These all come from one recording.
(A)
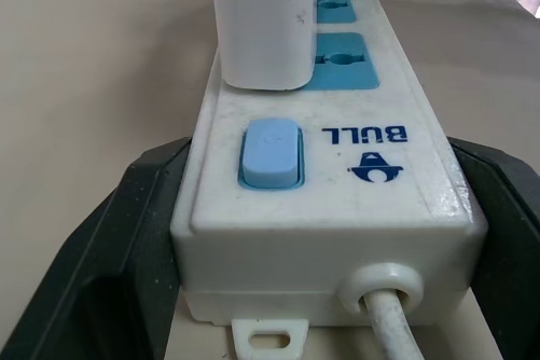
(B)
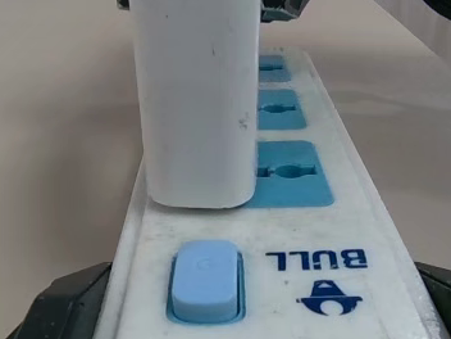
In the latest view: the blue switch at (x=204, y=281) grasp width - 1.2 cm
